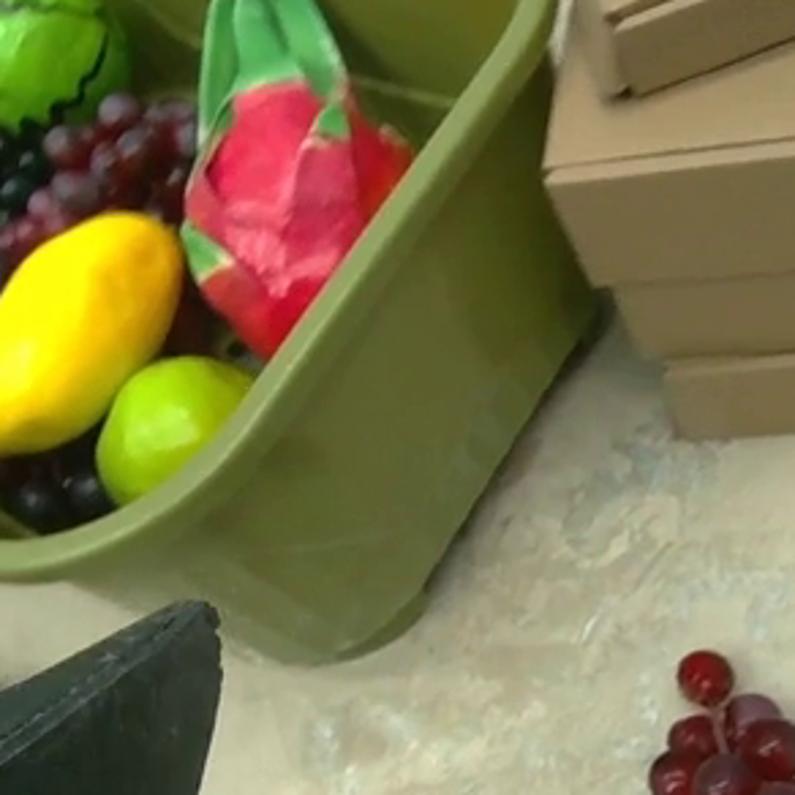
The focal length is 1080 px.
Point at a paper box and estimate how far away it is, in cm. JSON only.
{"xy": [731, 175], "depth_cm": 29.1}
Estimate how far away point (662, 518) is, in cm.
41.7
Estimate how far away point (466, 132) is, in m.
0.298
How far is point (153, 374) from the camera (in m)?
0.403
